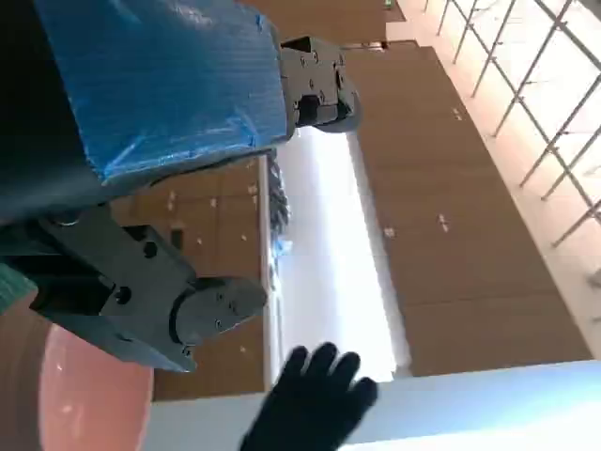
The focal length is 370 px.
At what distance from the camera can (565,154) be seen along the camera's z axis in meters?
2.787

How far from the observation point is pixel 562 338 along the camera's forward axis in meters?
1.823

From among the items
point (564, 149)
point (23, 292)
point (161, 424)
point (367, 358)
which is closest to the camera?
point (23, 292)

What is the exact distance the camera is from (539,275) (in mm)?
2009

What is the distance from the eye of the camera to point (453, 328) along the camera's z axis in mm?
1880

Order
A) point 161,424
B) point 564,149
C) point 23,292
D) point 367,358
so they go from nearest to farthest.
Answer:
point 23,292 → point 161,424 → point 367,358 → point 564,149

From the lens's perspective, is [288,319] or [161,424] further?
[288,319]

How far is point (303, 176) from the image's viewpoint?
2701mm

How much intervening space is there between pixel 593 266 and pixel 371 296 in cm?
150.9

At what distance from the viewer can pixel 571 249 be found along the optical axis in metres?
2.434

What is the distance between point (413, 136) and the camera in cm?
263.3

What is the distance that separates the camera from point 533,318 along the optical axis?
74.12 inches

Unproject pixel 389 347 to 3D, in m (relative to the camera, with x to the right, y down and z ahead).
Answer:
(0.478, 0.634, 1.953)

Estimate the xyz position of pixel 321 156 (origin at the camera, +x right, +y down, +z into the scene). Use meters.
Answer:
(0.168, -0.538, 2.780)

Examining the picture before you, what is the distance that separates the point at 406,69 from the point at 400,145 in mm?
889

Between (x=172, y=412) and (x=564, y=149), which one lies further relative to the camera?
(x=564, y=149)

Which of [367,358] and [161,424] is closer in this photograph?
[161,424]

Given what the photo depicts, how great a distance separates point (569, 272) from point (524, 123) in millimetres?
1390

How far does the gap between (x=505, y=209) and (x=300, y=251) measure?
4.253 feet

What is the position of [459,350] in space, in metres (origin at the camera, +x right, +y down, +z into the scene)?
(0.797, 0.612, 1.819)

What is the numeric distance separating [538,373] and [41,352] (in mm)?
1171

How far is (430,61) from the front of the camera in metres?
3.095

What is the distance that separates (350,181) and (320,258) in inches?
25.76
